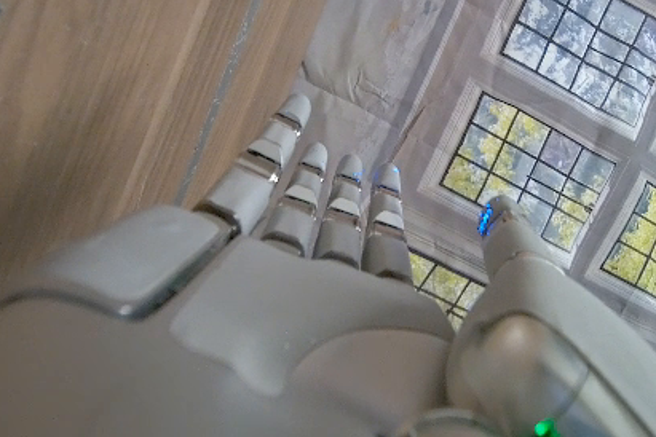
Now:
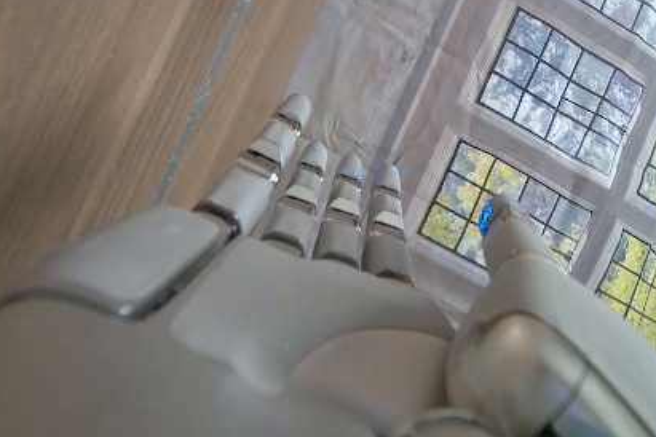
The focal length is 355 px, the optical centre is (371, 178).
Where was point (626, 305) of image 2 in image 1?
[646, 256]
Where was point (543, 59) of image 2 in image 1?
[570, 7]
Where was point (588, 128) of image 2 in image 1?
[615, 78]
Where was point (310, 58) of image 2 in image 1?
[333, 11]
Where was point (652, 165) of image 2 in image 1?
out of view
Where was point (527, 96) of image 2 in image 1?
[552, 46]
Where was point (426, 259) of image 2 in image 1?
[447, 209]
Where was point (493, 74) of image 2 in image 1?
[518, 24]
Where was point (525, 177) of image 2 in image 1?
[548, 129]
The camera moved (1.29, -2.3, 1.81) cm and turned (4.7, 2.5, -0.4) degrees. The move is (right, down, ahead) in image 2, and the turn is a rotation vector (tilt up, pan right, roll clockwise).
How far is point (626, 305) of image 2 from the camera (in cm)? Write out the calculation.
Same point in image 1: (646, 256)
Lens distortion: small, but non-square pixels can throw off triangulation
Depth by eye ≈ 63.1 cm
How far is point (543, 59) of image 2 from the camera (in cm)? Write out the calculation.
Same point in image 1: (570, 7)
Lens distortion: small, but non-square pixels can throw off triangulation
Depth by eye ≈ 60.4 cm
